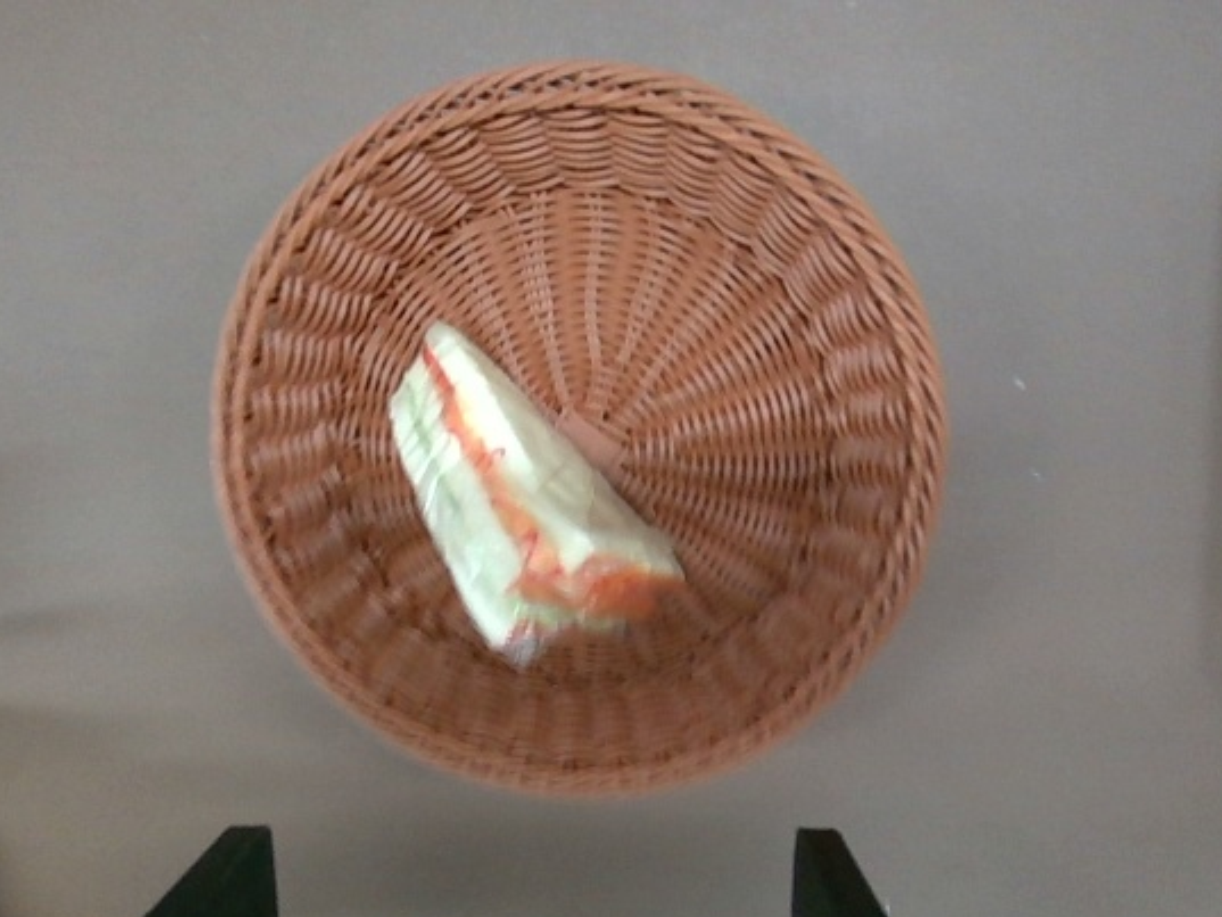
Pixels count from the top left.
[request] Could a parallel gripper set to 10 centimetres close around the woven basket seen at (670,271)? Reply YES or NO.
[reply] NO
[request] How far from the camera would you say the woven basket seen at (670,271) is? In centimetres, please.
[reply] 36.9 centimetres
